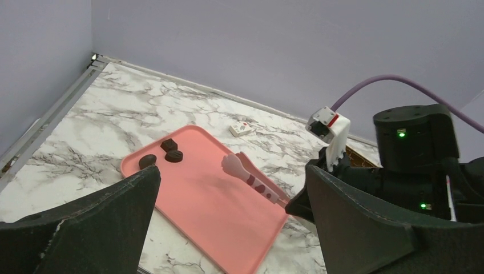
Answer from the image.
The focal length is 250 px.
If the pink tray seen at x=194, y=211 were picked up and set down at the white-red connector seen at x=328, y=123, it would have traveled across the image to the right.
The answer for where the pink tray seen at x=194, y=211 is vertically in the image relative to the white-red connector seen at x=328, y=123 is down.
toward the pink tray seen at x=194, y=211, the camera-relative depth direction for the white-red connector seen at x=328, y=123: farther
